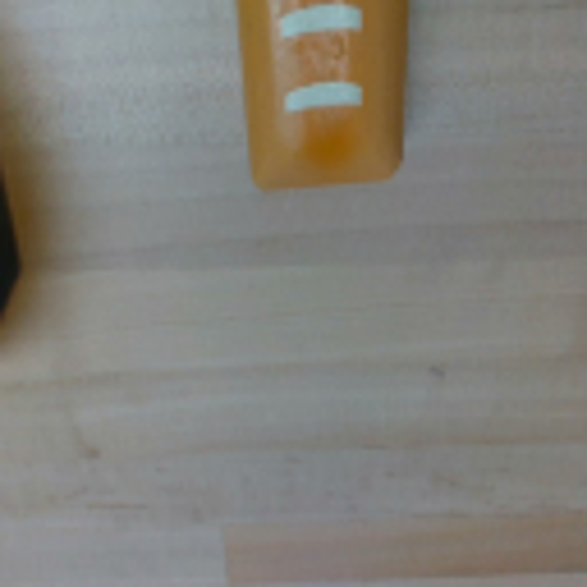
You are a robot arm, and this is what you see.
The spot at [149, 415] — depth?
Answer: 23.5 centimeters, roughly.
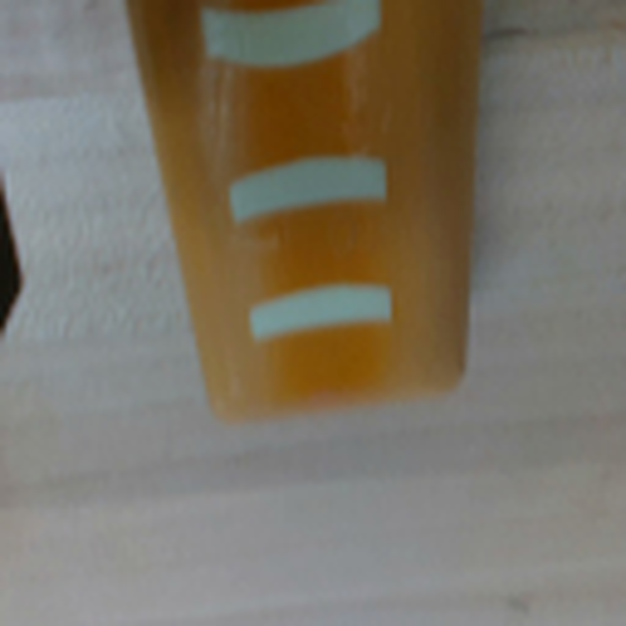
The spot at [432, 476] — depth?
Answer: 13.9 centimeters, roughly.
